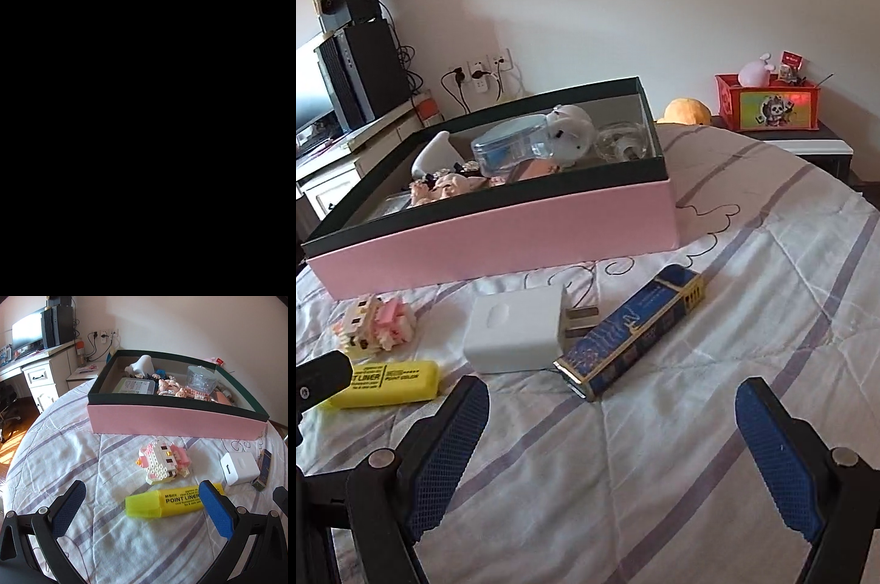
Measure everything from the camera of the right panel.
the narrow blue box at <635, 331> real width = 2.3 centimeters
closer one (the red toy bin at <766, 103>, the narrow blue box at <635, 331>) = The narrow blue box
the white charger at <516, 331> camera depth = 16.3 centimeters
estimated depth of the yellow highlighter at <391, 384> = 15.9 centimeters
